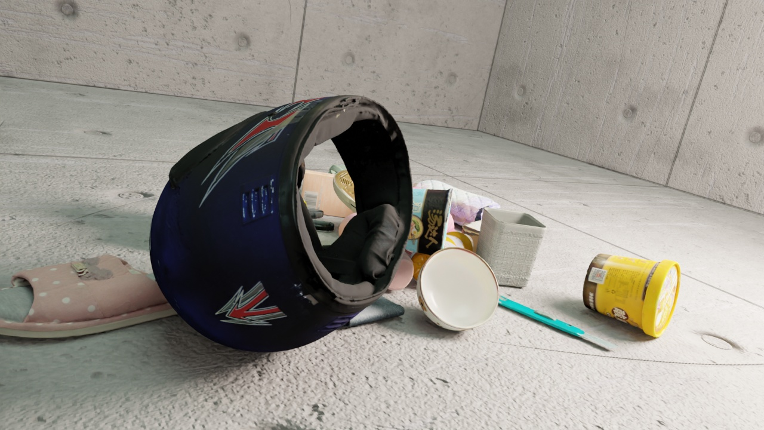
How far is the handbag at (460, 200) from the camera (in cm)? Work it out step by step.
Edge pixels: (419, 182), (498, 208)
Real span parallel to the image plane ≈ 19.5 cm
Apparent span = √((498 - 419)² + (208 - 182)²) = 83 px
Focal length ≈ 550 px
Depth = focal length × real span / apparent span = 550 × 19.5 / 83 = 129.2 cm
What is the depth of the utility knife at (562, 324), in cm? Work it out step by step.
Edge pixels: (498, 299), (614, 348)
Real span parallel to the image plane ≈ 18.7 cm
Apparent span = √((614 - 498)² + (348 - 299)²) = 126 px
Depth = focal length × real span / apparent span = 550 × 18.7 / 126 = 81.6 cm
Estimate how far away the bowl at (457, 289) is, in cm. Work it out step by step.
Edge pixels: (457, 248), (457, 331)
Real span parallel to the image plane ≈ 11.4 cm
Apparent span = 331 - 248 = 83 px
Depth = focal length × real span / apparent span = 550 × 11.4 / 83 = 75.5 cm
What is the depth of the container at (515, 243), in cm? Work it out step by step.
Edge pixels: (516, 212), (503, 286)
Real span parallel to the image plane ≈ 13.0 cm
Apparent span = √((516 - 503)² + (286 - 212)²) = 75 px
Depth = focal length × real span / apparent span = 550 × 13.0 / 75 = 95.3 cm
